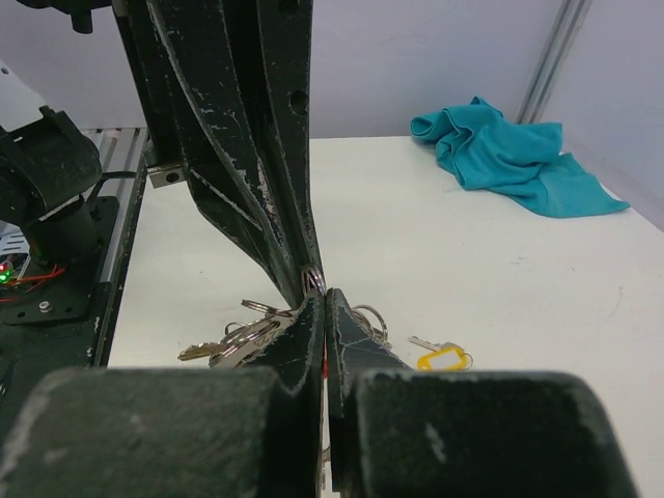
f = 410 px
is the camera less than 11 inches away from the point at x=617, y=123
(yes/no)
no
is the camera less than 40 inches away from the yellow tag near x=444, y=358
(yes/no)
yes
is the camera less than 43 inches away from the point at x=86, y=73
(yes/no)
yes
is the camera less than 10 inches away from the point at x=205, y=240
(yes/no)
no
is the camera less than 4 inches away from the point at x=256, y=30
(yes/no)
no
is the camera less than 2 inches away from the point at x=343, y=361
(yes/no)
no
